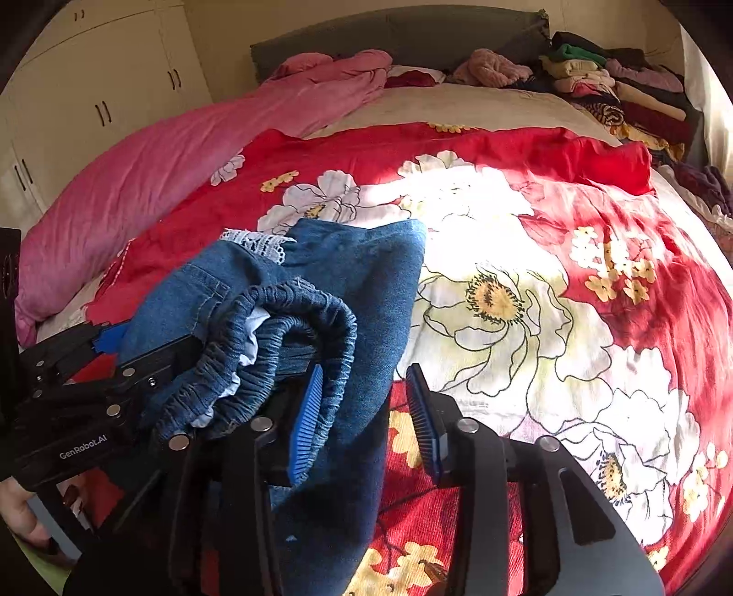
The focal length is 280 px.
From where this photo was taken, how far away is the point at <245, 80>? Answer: Roughly 69.7 inches.
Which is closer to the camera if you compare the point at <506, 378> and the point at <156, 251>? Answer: That's the point at <506, 378>.
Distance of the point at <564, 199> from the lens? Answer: Estimated at 9.4 inches.
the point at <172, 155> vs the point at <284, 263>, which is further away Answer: The point at <172, 155> is farther.
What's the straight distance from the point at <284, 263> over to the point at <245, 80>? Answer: approx 106.5 inches
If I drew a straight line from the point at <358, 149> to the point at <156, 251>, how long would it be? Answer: Just about 12.6 inches.
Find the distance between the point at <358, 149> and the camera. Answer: It's 13.6 inches away.
